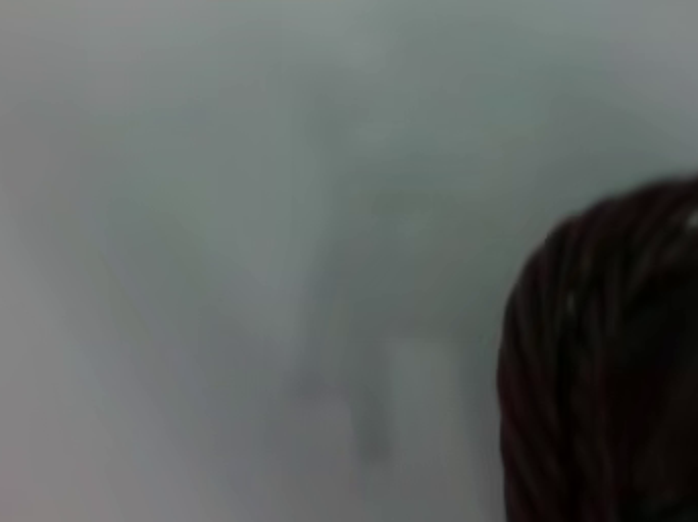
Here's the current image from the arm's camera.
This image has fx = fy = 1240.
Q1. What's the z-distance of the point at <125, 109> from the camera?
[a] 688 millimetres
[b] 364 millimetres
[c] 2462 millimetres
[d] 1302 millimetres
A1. b

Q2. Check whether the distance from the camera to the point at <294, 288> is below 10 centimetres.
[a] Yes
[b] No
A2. b

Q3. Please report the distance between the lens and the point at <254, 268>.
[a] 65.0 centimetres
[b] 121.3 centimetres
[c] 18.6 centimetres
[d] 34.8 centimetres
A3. d

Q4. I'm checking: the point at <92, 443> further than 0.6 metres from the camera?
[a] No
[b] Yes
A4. a

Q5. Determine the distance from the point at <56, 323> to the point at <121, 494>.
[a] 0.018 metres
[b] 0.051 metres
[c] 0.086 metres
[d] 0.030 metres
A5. b

